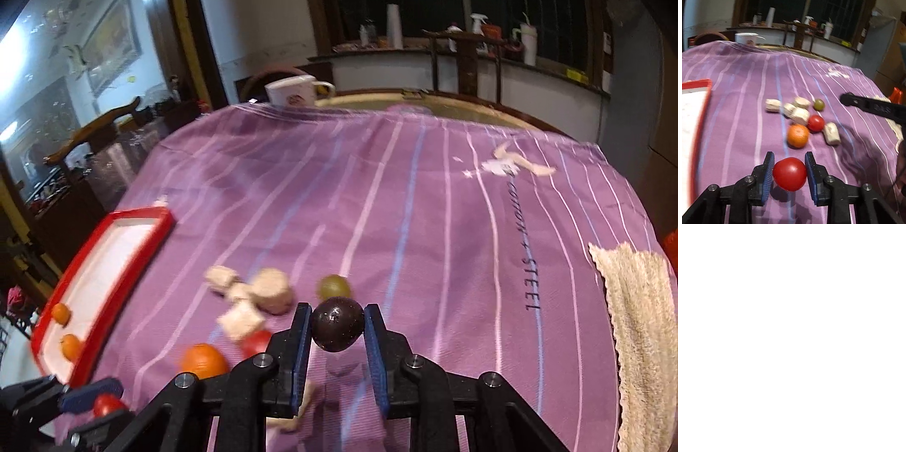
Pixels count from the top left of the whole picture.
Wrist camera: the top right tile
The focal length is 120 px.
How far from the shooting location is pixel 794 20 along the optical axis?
1.323 m

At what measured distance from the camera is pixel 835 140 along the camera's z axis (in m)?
0.196

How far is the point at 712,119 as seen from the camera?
18.9 cm

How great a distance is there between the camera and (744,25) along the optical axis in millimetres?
1214

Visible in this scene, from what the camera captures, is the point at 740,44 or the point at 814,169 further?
the point at 740,44

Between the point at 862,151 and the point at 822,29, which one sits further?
the point at 822,29

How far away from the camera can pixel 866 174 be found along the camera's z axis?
16.8 cm

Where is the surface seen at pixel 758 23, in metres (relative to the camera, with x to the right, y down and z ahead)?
(-0.437, -1.169, 1.267)

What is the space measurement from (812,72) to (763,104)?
282mm

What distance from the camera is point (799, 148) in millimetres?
189

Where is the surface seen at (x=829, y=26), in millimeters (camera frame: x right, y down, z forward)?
(496, -1193, 1365)

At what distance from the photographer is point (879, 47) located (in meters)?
1.135

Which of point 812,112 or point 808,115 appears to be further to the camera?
point 812,112

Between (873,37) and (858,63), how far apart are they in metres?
0.493

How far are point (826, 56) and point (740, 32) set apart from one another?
1.225 meters

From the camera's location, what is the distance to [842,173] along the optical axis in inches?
6.49

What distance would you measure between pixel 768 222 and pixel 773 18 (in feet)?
5.948
